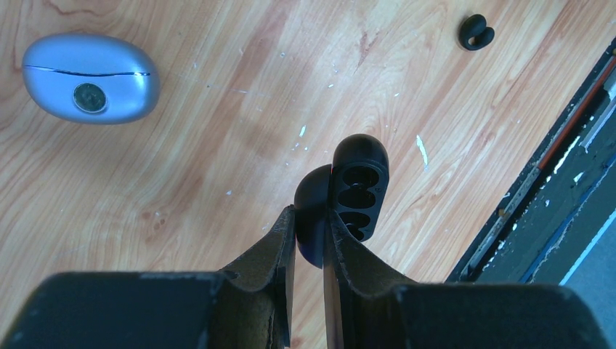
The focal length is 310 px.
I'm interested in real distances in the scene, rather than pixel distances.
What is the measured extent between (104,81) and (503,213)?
1.160 ft

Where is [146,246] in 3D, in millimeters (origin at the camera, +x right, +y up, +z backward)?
(-121, -49, -225)

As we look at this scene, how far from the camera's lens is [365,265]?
82 millimetres

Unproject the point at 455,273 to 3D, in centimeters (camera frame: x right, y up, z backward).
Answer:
(14.9, -10.0, -32.7)

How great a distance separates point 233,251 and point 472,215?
0.737 feet

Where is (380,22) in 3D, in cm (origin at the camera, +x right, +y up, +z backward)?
(4.7, 11.1, -22.3)

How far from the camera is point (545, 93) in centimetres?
28.2

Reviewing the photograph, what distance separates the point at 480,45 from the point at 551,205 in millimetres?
201

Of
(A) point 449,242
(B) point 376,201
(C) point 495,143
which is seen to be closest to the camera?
(B) point 376,201

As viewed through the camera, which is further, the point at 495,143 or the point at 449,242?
the point at 449,242

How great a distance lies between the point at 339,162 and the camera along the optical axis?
12.6cm

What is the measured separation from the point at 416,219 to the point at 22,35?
30.1 centimetres

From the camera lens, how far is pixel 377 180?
0.129m

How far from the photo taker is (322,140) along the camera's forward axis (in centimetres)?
23.8

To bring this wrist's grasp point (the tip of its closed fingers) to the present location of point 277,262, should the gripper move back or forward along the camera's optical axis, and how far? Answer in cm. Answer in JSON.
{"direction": "back", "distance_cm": 6.7}

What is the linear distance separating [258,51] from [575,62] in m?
0.284

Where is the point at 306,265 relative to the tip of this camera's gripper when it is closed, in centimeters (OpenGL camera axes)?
(-0.5, -5.8, -11.9)

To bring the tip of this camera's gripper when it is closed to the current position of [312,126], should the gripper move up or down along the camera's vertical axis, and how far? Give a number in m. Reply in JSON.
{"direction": "up", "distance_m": 0.055}

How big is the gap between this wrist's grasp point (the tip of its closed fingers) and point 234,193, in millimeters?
100

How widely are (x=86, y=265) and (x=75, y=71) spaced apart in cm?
13.4

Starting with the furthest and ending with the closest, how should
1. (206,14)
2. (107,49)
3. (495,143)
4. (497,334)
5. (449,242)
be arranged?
1. (449,242)
2. (495,143)
3. (206,14)
4. (107,49)
5. (497,334)

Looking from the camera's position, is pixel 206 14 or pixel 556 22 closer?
pixel 206 14

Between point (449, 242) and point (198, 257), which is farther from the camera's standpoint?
point (449, 242)

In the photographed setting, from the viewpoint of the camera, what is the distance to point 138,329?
31mm

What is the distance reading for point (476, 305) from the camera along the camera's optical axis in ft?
0.107

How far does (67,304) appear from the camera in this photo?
0.105 feet

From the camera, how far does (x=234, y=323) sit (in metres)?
0.037
